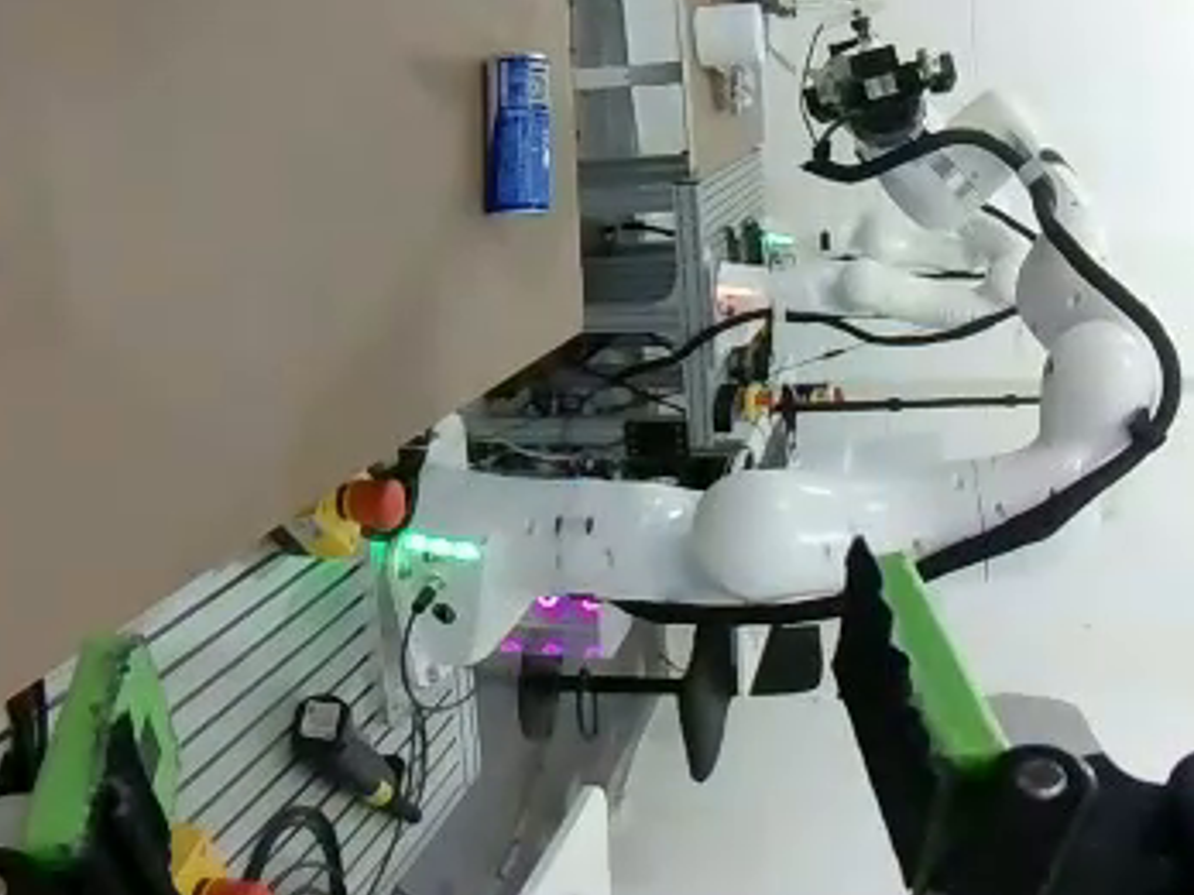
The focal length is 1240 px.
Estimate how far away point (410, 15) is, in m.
0.875
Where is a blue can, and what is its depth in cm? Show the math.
Position in the image: (519, 80)
Edges: (518, 56), (518, 214)
Apparent size = 214 - 56 = 158 px
True size ≈ 13.2 cm
Depth = focal length * true size / apparent size = 1240 * 13.2 / 158 = 103.6 cm
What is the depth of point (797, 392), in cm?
351.5
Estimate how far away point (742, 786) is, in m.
4.146
